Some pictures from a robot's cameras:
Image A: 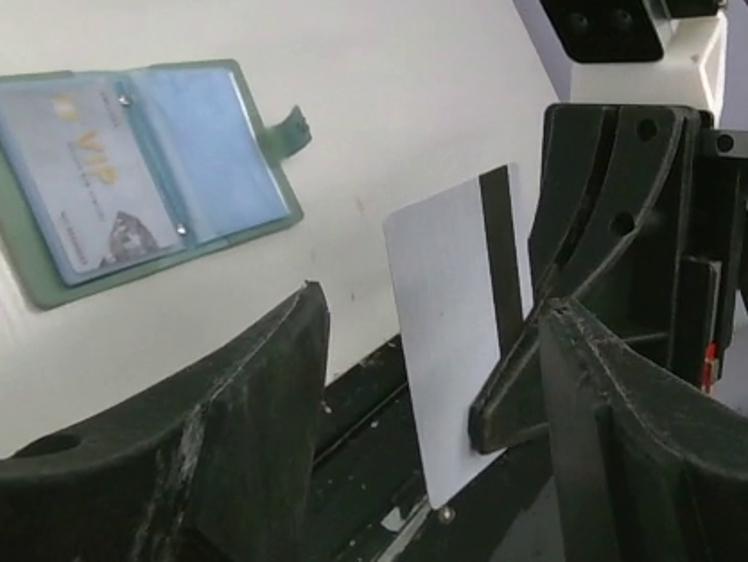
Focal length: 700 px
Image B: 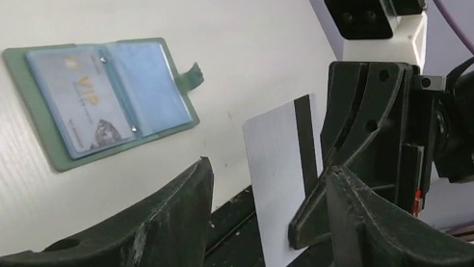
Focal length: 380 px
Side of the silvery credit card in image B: left.
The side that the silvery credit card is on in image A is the left.
